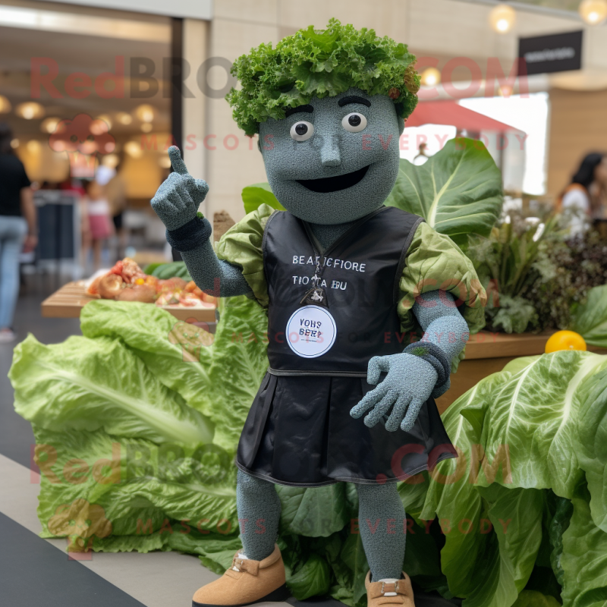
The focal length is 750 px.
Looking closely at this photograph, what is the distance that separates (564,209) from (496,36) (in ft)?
19.1

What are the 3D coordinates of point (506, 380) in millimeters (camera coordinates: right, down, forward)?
(543, 206, 2018)

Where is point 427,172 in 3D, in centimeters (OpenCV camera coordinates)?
(41, -44, 251)

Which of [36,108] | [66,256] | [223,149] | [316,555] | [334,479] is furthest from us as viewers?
[36,108]

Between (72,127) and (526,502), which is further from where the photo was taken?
(72,127)

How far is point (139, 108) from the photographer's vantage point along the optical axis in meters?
15.3

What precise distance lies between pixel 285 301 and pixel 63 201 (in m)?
10.2

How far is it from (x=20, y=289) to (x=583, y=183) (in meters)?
6.74

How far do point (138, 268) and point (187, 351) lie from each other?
93 cm

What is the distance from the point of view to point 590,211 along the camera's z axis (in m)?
5.92

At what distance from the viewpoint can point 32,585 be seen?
2.13 meters

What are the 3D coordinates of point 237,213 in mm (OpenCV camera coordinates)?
(-592, -802, 6723)

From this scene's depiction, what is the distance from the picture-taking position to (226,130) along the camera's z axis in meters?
6.67

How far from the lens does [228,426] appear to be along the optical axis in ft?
7.80

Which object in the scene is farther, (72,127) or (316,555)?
(72,127)

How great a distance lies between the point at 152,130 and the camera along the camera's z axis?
60.3 feet

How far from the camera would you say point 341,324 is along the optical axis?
5.94ft

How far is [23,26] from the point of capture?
22.1ft

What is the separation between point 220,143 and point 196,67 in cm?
74

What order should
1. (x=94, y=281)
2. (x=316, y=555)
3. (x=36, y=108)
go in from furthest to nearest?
(x=36, y=108) → (x=94, y=281) → (x=316, y=555)

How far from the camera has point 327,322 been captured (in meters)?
1.82

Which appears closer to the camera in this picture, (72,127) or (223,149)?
(223,149)

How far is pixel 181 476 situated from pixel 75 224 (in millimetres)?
9673
